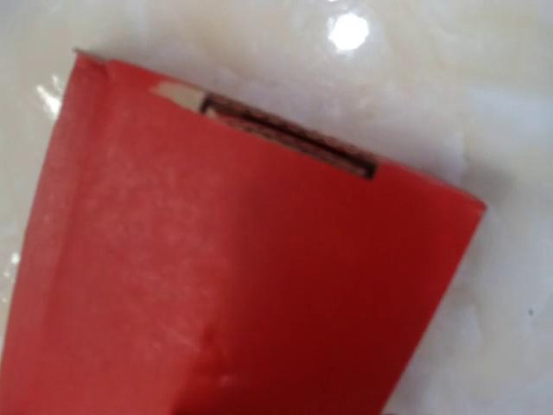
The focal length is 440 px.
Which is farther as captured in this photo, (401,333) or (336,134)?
(336,134)

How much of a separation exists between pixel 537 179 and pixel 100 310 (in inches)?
4.17

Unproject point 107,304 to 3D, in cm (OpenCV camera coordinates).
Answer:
(-3.6, 2.1, 9.1)

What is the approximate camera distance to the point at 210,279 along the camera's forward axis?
0.09 m

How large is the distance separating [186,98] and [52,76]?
0.06 meters

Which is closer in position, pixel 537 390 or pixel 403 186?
pixel 403 186

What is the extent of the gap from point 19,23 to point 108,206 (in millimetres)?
70

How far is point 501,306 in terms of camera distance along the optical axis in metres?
0.10

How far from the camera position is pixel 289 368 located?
0.281 ft

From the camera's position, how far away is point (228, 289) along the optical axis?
0.09m

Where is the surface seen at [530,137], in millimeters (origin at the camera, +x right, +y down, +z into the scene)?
(62, -17, 95)

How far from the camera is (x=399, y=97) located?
99mm

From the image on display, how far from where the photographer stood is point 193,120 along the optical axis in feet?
0.27

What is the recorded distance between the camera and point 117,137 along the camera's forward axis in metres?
0.08

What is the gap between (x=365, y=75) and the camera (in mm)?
100

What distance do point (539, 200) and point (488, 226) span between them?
0.57 inches

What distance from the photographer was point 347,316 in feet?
0.27

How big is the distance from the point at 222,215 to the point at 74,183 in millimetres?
37

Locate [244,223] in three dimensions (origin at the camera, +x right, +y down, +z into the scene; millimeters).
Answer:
(-5, 3, 82)

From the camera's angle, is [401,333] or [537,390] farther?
[537,390]

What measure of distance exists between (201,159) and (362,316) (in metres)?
0.04
